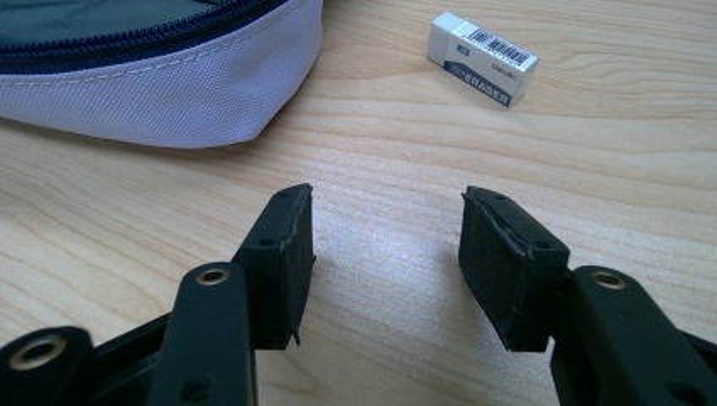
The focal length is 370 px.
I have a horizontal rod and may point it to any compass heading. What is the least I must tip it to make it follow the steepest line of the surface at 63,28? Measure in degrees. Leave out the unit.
3
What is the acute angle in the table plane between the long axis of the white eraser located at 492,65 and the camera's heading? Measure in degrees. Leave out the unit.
42
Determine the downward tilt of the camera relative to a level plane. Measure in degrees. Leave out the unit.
60
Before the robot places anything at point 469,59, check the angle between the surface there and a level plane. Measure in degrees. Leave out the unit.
89
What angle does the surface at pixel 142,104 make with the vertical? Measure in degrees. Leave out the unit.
6
